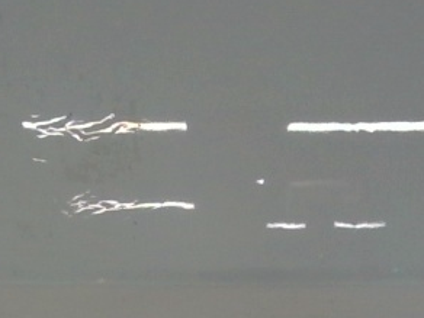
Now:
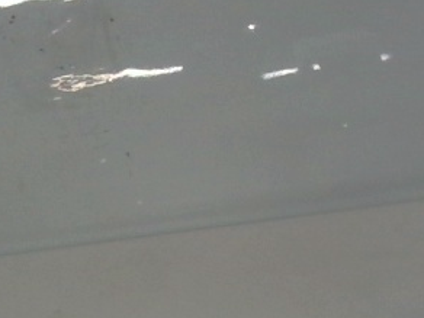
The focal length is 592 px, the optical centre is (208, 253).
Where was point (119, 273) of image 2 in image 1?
[114, 306]
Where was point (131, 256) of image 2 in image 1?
[125, 296]
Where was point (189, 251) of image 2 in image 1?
[170, 298]
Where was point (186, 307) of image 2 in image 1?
out of view
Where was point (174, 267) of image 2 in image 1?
[157, 307]
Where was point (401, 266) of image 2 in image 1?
out of view
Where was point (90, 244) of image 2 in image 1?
[95, 285]
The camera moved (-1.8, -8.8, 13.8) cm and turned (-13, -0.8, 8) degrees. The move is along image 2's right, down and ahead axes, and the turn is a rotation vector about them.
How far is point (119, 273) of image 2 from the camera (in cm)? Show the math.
Same point in image 1: (114, 306)
Lens distortion: small
Without the rotation = (114, 306) rotated by (13, 0.8, -8) degrees = (121, 184)
Parallax in y = 184 - 273 = -89 px
Pixels from centre = 184 - 253 = -69 px
Depth = (focal length * move down - pixels from centre * move ahead) / parallax = (592 * (-8.8) - (-69) * 13.8) / (-89) = (-5209.6 - (-952.2)) / (-89) = -4257.4 / (-89) = 47.8 cm
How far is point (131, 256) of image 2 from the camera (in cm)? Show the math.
Same point in image 1: (125, 296)
Lens distortion: small
Without the rotation = (125, 296) rotated by (13, 0.8, -8) degrees = (130, 172)
Parallax in y = 172 - 256 = -84 px
Pixels from centre = 172 - 253 = -81 px
Depth = (focal length * move down - pixels from centre * move ahead) / parallax = (592 * (-8.8) - (-81) * 13.8) / (-84) = (-5209.6 - (-1117.8)) / (-84) = -4091.8 / (-84) = 48.7 cm
